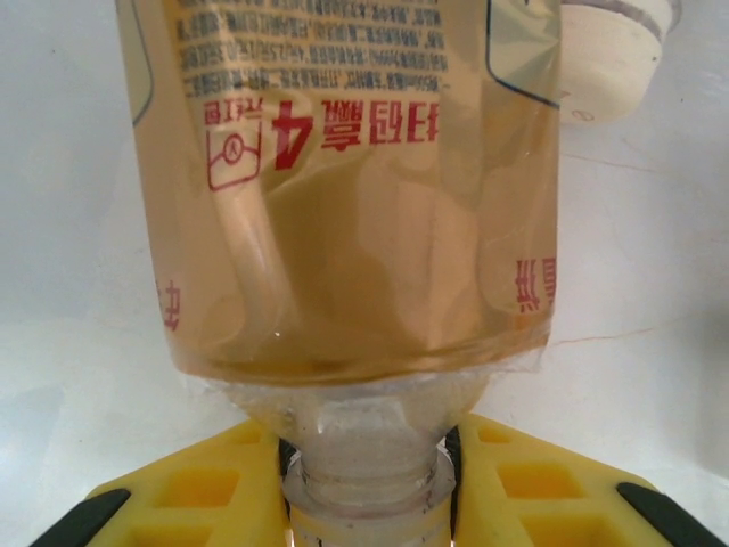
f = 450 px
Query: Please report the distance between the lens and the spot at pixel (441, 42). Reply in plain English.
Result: The estimated depth of the spot at pixel (441, 42) from the camera is 0.064 metres.
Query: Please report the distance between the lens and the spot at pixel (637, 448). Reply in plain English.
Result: The estimated depth of the spot at pixel (637, 448) from the camera is 0.113 metres.
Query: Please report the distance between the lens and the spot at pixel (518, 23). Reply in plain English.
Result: The estimated depth of the spot at pixel (518, 23) from the camera is 0.070 metres.
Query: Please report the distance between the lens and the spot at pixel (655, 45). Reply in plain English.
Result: The estimated depth of the spot at pixel (655, 45) from the camera is 0.089 metres.
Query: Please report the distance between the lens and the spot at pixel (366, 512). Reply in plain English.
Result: The estimated depth of the spot at pixel (366, 512) from the camera is 0.068 metres.
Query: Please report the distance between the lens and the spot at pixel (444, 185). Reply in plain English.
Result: The estimated depth of the spot at pixel (444, 185) from the camera is 0.065 metres.
